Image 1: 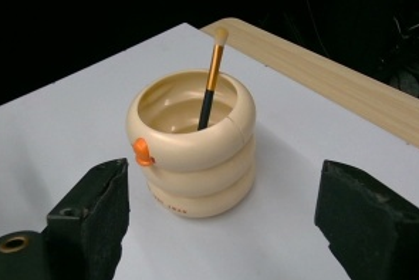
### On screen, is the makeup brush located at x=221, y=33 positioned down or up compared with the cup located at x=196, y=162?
up

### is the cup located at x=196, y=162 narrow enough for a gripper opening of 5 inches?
yep

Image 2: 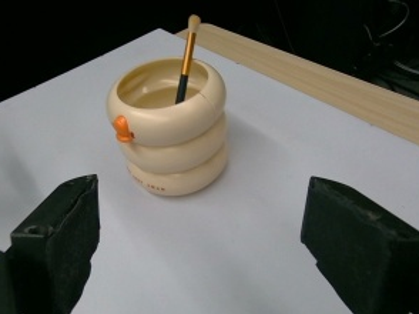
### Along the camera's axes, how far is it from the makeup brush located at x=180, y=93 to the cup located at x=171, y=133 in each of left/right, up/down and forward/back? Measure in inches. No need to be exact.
left 0 inches, down 2 inches, back 2 inches

